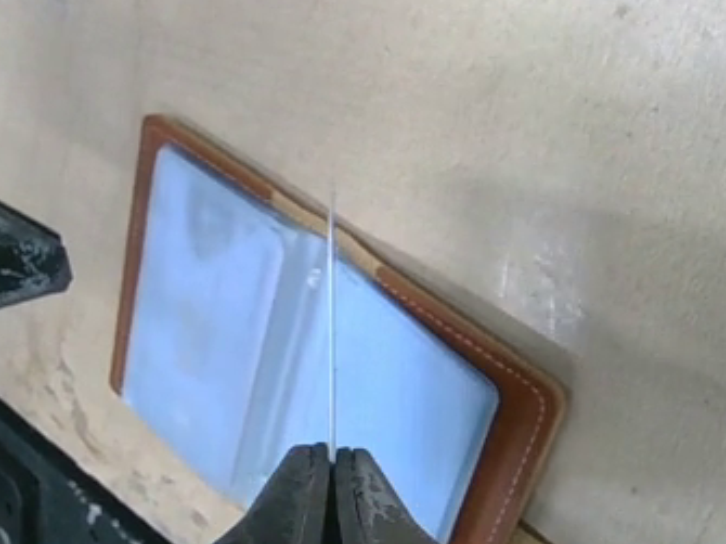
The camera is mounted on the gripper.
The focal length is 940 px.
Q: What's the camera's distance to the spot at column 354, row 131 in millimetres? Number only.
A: 238
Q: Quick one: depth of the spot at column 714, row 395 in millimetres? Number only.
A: 185
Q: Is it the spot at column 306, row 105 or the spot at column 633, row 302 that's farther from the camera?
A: spot at column 306, row 105
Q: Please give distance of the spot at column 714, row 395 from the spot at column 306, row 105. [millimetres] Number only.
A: 124
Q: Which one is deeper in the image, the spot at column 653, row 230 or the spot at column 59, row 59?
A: spot at column 59, row 59
